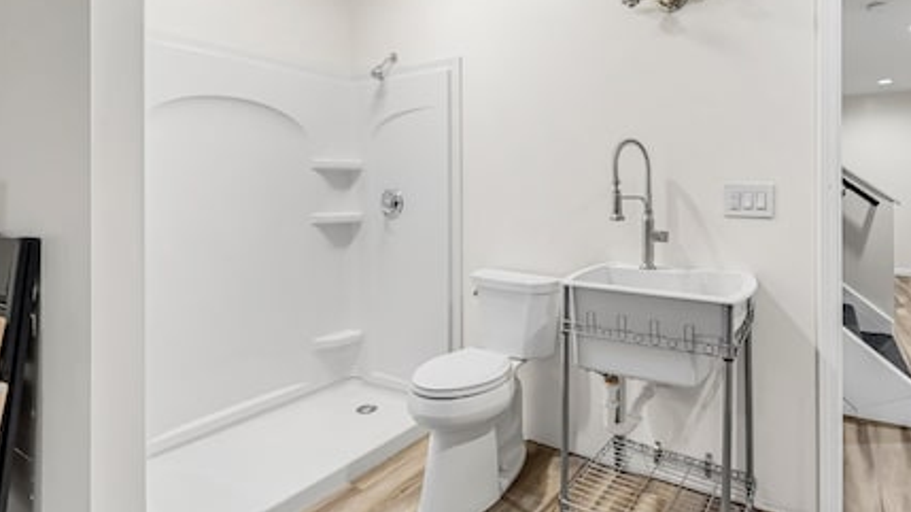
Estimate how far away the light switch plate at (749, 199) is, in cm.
185.4
